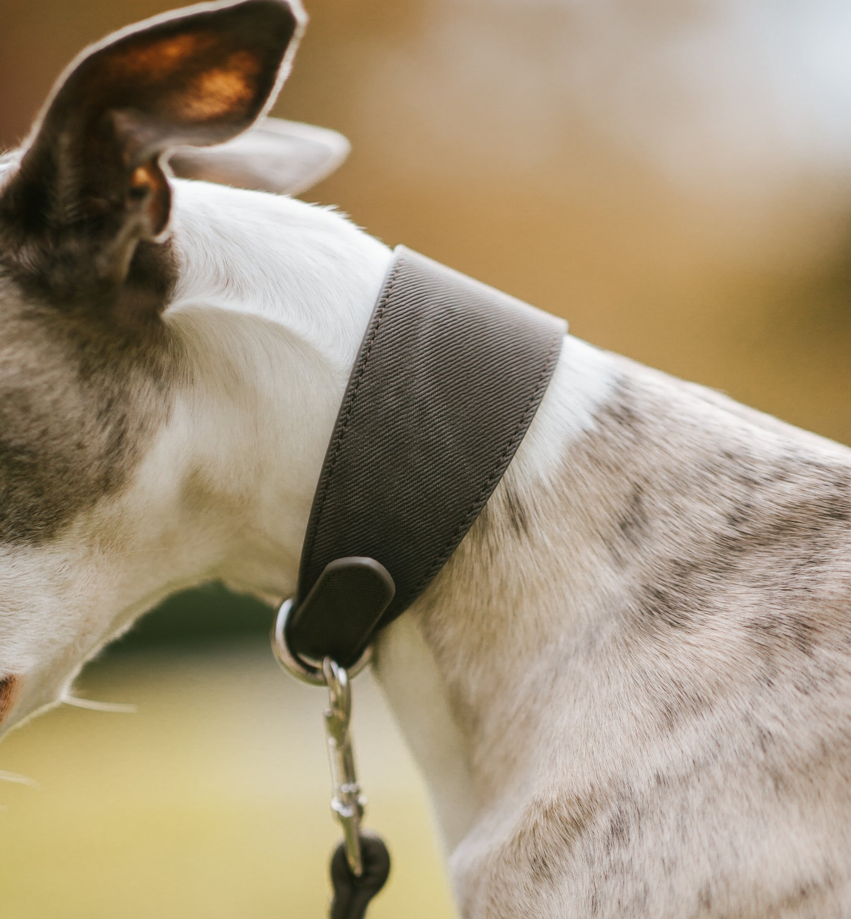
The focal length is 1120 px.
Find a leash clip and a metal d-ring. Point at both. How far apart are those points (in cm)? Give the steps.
Leash clip: at (333, 732), depth ≈ 30.7 cm
Metal d-ring: at (299, 662), depth ≈ 30.2 cm
Gap across the image ≈ 2.2 cm
Depth gap = 30.7 − 30.2 = 0.5 cm
Total distance = √(gap across the image² + depth gap²) = √(2.2² + 0.5²) = 2.3 cm
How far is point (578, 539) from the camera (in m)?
0.30
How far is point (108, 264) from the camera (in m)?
0.27
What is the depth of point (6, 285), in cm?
27.3
